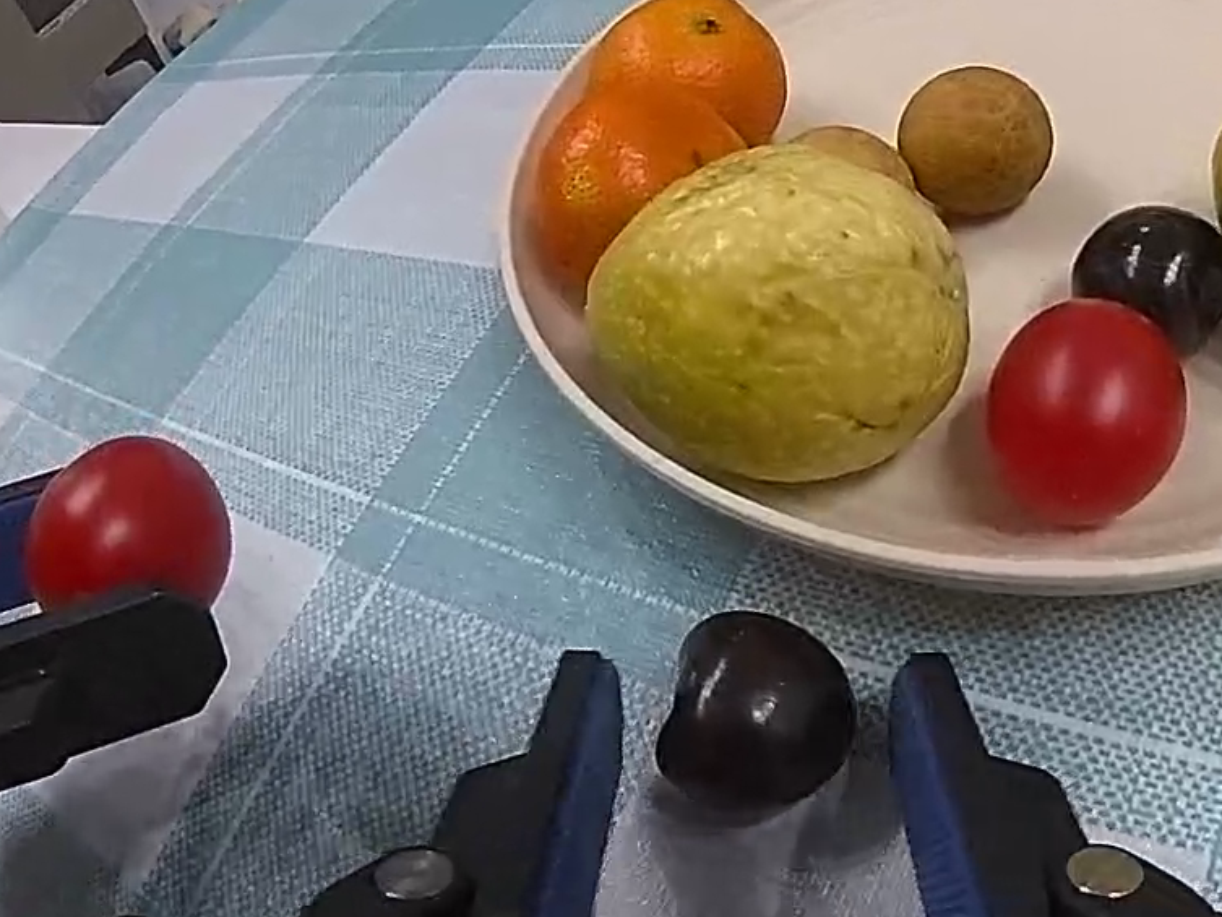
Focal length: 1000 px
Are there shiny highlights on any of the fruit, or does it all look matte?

Some of the fruit has shiny highlights from the light.

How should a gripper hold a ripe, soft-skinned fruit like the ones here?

Gently, without squeezing hard

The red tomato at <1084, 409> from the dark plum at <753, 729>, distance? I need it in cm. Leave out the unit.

6

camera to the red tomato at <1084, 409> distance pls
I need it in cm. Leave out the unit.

13

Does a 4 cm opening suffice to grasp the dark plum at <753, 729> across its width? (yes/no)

Yes

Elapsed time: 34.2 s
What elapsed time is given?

34.2 s

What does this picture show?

Gripper jaws are around a dark, glossy fruit on a checked tablecloth, beside a pale dish of assorted fruit and another gripper holding a red one.

